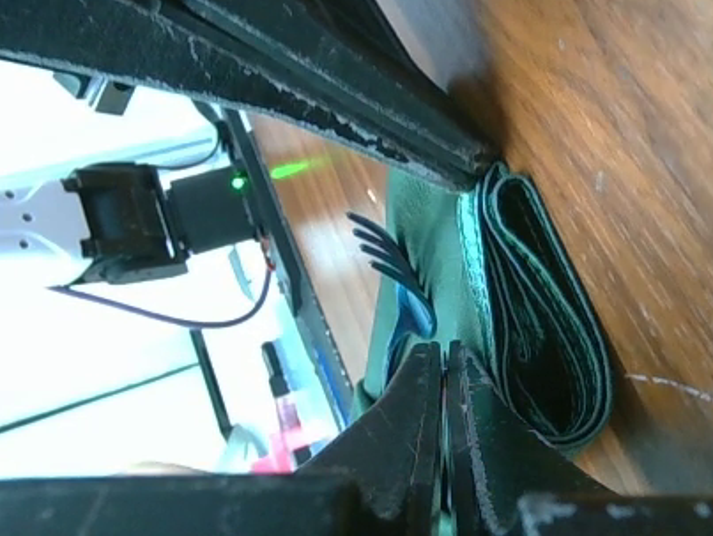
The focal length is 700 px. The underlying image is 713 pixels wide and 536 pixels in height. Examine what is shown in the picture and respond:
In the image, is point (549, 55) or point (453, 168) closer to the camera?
point (549, 55)

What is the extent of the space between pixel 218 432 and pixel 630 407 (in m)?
2.784

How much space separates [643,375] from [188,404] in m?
2.843

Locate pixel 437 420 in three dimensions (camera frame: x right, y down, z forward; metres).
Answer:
(0.012, 0.022, 0.101)

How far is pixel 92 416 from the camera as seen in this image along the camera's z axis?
2.846 meters

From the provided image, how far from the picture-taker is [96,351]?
2825 mm

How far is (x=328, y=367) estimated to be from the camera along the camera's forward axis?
0.518 m

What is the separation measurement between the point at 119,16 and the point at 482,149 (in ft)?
0.220

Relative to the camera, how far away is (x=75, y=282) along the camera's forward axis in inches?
21.01

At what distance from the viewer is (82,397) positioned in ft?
9.575

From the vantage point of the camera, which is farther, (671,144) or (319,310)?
(319,310)

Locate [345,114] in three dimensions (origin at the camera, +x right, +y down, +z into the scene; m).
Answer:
(-0.002, -0.028, 0.128)

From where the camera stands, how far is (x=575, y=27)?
0.104 m

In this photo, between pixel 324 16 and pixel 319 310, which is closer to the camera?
pixel 324 16

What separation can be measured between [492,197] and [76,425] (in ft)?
9.795

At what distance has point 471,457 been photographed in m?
0.084

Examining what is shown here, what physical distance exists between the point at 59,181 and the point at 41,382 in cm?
260.0

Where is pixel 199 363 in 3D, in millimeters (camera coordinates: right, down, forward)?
(-605, 374, 2824)

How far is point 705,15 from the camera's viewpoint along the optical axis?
3.04 inches

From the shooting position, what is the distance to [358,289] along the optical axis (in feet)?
1.115

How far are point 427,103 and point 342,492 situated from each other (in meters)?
0.101

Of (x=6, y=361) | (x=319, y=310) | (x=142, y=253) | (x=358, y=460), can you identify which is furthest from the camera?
(x=6, y=361)

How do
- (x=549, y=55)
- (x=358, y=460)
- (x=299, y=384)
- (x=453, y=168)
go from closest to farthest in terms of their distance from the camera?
1. (x=358, y=460)
2. (x=549, y=55)
3. (x=453, y=168)
4. (x=299, y=384)
